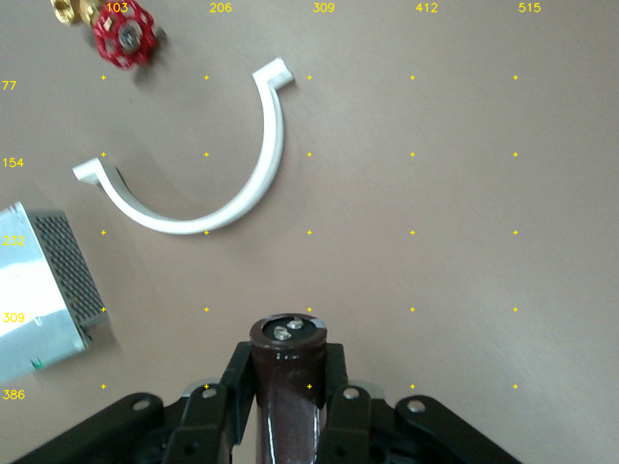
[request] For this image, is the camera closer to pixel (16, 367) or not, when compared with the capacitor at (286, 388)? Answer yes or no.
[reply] No
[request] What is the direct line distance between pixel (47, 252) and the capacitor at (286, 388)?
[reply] 28 centimetres
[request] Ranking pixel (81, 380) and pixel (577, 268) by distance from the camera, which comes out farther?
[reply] Pixel (81, 380)
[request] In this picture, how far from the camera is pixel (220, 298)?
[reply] 32 centimetres
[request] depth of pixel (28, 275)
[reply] 31 centimetres
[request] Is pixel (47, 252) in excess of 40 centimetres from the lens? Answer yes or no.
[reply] No
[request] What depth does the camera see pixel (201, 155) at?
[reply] 32 centimetres
